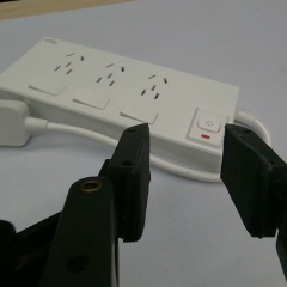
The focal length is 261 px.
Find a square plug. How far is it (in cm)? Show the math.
Position in the image: (2, 121)
Opposite edges: (1, 99), (1, 145)
Span in pixels = 145 - 99 = 46 px
Real span ≈ 3.7 cm
Distance = focal length * real span / span in pixels = 261 * 3.7 / 46 = 21.0 cm
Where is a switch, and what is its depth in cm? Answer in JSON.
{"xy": [207, 127], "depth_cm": 21.1}
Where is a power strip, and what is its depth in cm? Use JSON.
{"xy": [120, 104], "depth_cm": 22.2}
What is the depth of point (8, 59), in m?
0.287
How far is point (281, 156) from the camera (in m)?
0.231
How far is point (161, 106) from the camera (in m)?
0.224
